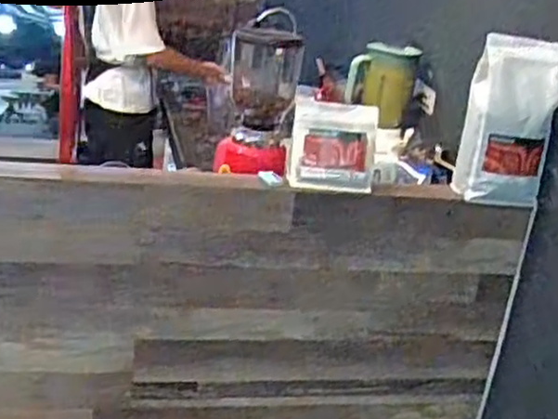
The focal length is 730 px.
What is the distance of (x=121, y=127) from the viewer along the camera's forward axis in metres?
2.770

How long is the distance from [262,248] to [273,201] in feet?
0.343

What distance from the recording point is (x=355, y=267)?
1.440 metres

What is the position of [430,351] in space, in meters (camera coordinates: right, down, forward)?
(0.315, 0.296, 1.531)

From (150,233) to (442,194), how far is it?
0.554 meters

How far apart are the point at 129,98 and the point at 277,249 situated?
1514 millimetres

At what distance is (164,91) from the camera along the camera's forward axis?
2.804 meters

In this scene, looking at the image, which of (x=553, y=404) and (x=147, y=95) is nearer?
(x=553, y=404)

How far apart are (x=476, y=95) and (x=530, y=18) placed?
0.283 metres

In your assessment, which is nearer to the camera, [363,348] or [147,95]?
[363,348]

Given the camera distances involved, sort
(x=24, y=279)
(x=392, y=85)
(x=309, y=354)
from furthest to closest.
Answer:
(x=392, y=85) > (x=309, y=354) > (x=24, y=279)

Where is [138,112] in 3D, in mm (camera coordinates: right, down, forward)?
(-539, -371, 2791)

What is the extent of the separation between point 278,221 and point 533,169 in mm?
479

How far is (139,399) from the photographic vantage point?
1.419 metres

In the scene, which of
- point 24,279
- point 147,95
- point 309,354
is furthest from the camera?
point 147,95

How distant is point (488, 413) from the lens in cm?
155.8

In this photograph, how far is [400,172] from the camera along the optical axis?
172.3 centimetres

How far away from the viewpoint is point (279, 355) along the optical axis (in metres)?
1.491

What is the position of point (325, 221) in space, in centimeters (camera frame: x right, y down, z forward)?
(8.8, 2.3, 139.4)

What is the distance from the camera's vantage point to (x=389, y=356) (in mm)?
1525

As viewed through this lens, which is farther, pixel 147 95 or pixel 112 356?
pixel 147 95

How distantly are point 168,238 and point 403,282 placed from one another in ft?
1.561

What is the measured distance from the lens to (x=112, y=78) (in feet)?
8.757
